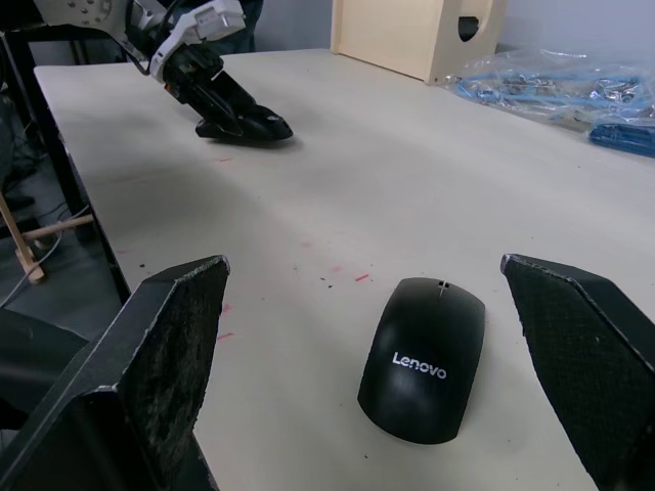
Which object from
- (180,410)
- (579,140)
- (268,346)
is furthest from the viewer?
(579,140)

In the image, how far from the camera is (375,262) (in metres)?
0.29

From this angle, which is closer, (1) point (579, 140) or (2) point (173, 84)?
(2) point (173, 84)

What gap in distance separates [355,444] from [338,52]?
929 millimetres

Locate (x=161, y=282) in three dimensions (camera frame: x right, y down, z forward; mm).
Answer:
(-31, 7, 74)

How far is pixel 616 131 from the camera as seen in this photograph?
1.657 feet

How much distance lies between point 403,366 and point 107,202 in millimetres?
282

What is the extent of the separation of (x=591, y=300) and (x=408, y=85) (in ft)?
2.43

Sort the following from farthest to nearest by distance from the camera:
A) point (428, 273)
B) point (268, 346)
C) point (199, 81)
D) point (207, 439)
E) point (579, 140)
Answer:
point (579, 140)
point (199, 81)
point (428, 273)
point (268, 346)
point (207, 439)

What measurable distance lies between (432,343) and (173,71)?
379 millimetres

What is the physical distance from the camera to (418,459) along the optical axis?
0.565ft

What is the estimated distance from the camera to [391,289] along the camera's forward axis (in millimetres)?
263

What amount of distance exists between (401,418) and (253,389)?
7.2 cm

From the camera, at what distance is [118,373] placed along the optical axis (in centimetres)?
5.6

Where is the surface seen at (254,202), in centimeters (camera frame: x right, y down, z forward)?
(-6.3, -3.5, 34.5)

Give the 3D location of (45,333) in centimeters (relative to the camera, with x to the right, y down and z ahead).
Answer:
(-29.3, 9.5, 40.9)

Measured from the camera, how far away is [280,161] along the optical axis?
0.42 metres

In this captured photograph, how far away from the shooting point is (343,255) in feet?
0.95

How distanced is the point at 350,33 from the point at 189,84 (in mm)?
592

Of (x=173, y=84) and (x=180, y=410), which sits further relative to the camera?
(x=173, y=84)

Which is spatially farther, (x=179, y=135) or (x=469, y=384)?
(x=179, y=135)

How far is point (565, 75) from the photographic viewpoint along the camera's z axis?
0.64 metres

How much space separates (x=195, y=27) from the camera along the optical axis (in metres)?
0.40
